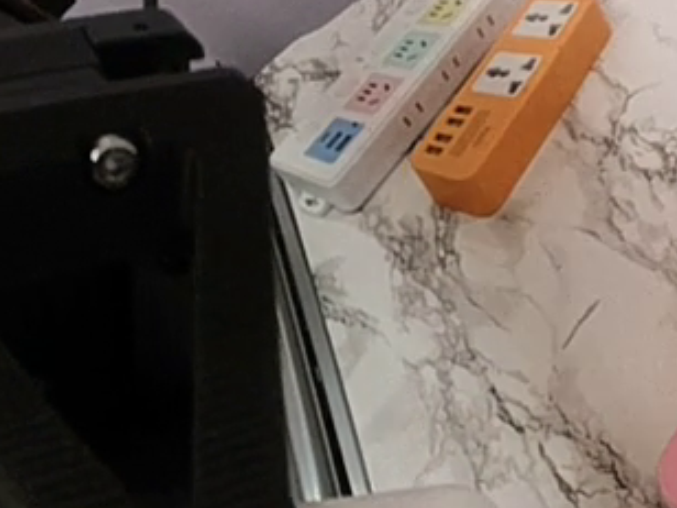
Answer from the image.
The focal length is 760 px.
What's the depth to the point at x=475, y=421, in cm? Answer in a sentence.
Relative to the camera, the point at x=475, y=421 sits at a depth of 33.6 cm.

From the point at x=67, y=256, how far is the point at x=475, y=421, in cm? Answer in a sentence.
The 3D distance between the point at x=67, y=256 and the point at x=475, y=421 comes to 26.8 cm.

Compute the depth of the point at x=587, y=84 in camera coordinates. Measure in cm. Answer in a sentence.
The point at x=587, y=84 sits 42.8 cm from the camera.

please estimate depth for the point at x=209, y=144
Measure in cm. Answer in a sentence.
The depth of the point at x=209, y=144 is 10.1 cm.

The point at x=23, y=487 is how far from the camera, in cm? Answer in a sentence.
In camera coordinates, the point at x=23, y=487 has a depth of 6.6 cm.

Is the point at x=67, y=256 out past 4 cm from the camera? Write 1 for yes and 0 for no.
1

